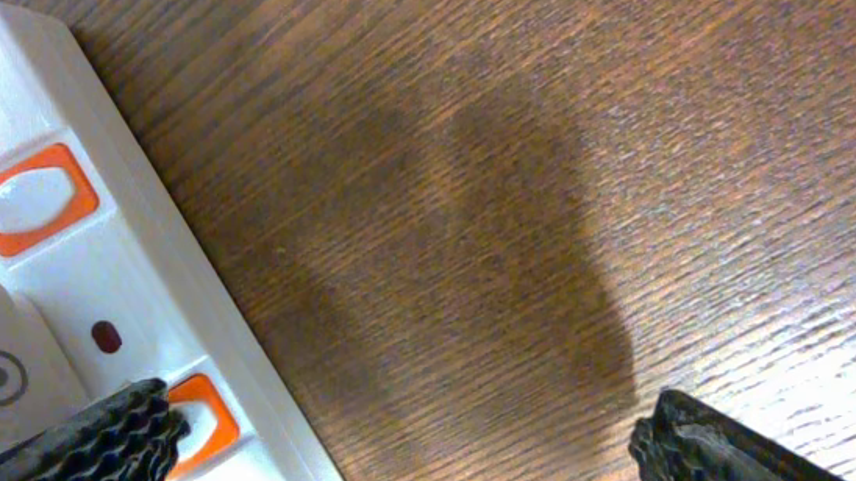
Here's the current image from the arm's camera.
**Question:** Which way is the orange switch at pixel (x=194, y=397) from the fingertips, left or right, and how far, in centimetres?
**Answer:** left: 4.4 cm

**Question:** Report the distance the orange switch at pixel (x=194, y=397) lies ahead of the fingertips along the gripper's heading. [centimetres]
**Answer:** around 0.5 cm

